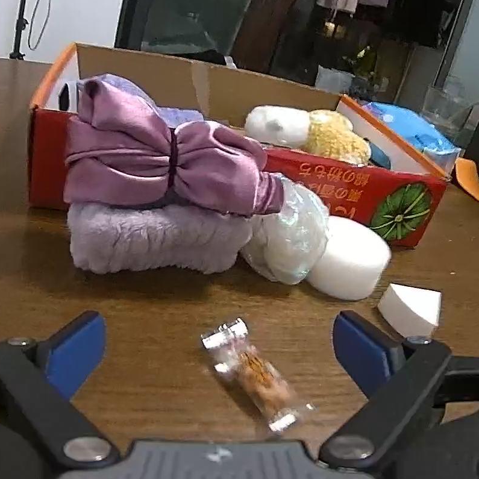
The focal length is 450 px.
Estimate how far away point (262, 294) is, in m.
0.272
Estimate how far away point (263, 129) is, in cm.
44.1
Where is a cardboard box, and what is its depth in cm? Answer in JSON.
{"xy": [395, 203], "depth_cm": 34.1}
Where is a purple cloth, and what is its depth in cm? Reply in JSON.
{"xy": [120, 152], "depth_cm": 21.3}
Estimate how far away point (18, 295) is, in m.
0.218
